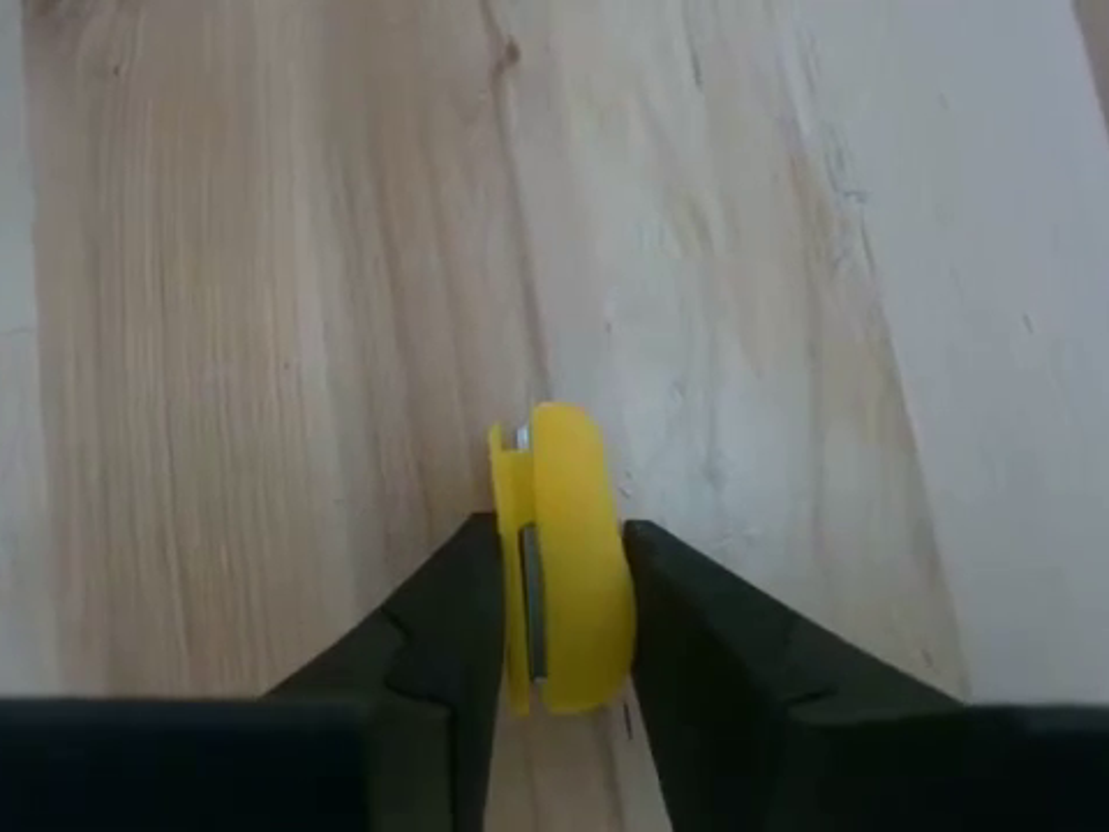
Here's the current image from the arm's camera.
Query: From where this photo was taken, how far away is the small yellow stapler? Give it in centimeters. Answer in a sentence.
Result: The photo places the small yellow stapler at a depth of 9.3 centimetres.
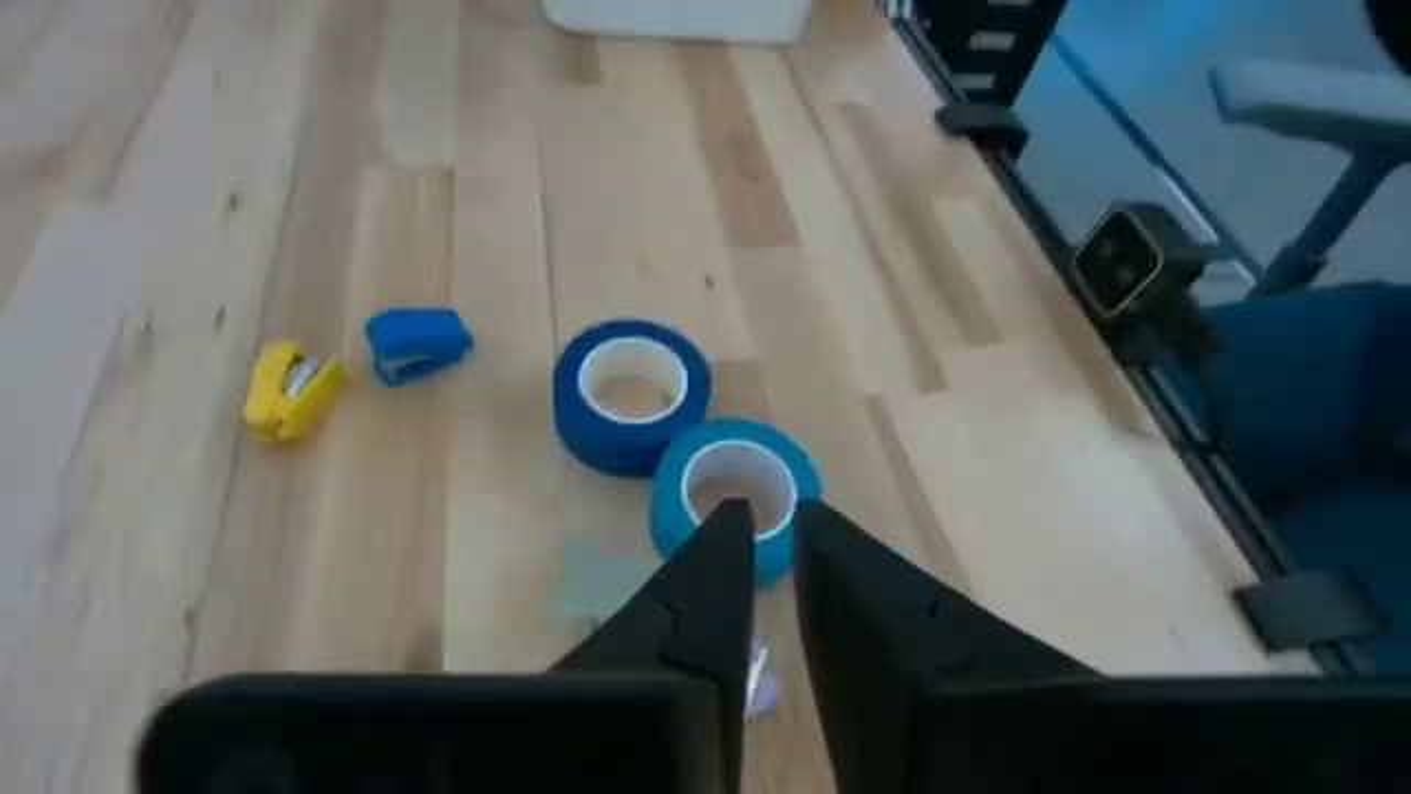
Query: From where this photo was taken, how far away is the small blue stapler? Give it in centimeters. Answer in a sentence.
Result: The photo places the small blue stapler at a depth of 28.4 centimetres.
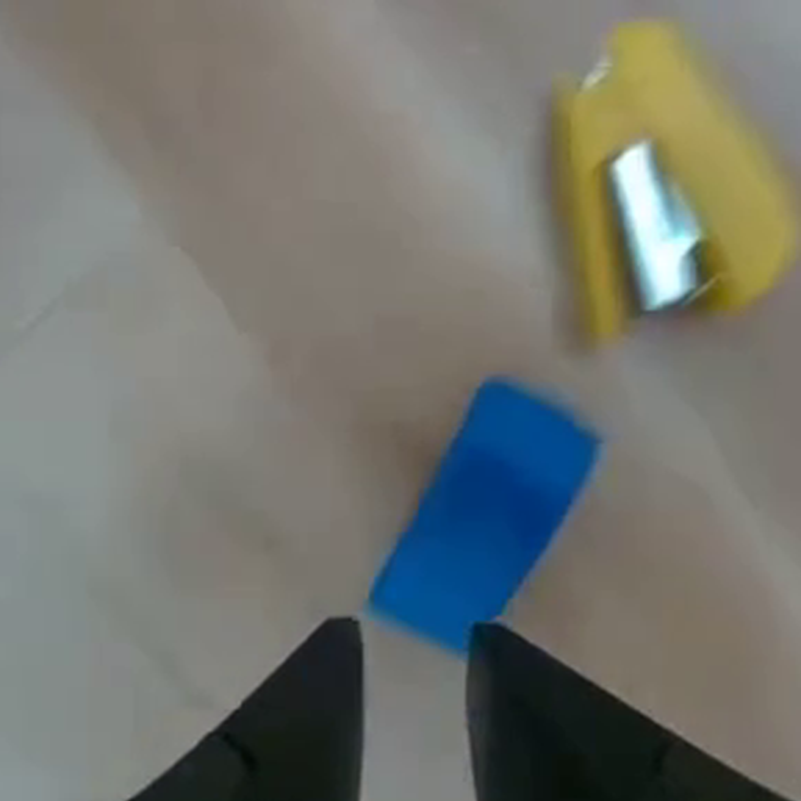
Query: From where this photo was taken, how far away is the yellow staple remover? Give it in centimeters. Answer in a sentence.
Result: The photo places the yellow staple remover at a depth of 12.0 centimetres.
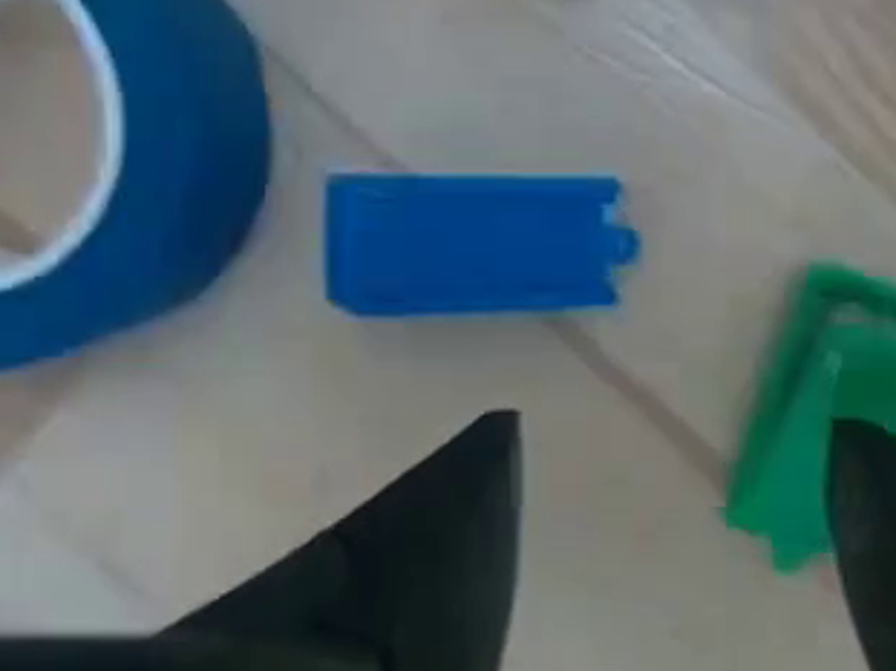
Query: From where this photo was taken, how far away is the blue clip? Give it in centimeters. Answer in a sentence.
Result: The photo places the blue clip at a depth of 11.5 centimetres.
